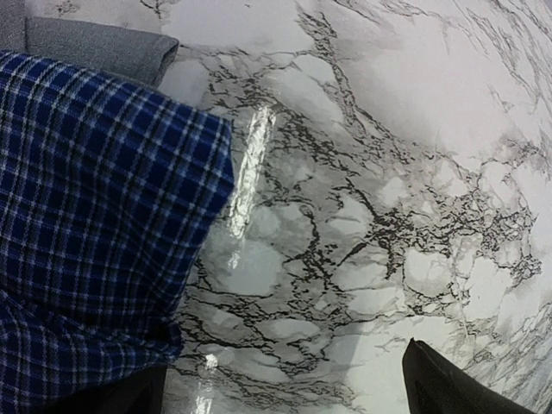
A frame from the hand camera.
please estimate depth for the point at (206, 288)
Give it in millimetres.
100 mm.
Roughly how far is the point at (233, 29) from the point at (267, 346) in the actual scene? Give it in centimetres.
12.4 cm.
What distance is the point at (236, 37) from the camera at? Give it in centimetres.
9.5 cm.
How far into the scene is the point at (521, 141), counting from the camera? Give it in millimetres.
157 mm.
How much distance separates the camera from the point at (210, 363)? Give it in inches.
4.0 in.
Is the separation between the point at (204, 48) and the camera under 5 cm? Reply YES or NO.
NO.
